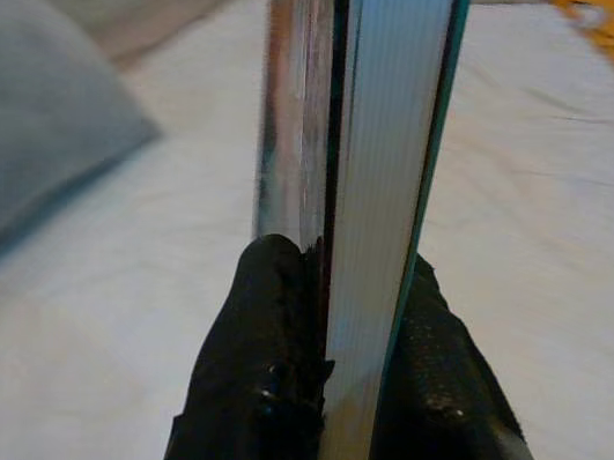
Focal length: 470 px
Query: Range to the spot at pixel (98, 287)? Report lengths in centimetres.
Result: 35.6 centimeters
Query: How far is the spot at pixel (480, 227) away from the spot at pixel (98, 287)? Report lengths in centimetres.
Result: 33.4 centimeters
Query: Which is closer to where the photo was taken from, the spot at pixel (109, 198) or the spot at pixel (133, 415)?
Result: the spot at pixel (133, 415)
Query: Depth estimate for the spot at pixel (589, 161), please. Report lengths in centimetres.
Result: 53.2 centimeters
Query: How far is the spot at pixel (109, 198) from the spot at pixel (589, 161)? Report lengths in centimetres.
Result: 51.7 centimeters
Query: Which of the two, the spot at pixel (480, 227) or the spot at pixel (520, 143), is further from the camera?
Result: the spot at pixel (520, 143)
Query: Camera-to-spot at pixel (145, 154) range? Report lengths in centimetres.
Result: 49.8 centimeters
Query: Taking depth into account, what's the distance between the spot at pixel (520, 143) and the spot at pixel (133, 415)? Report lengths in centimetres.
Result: 50.0 centimeters
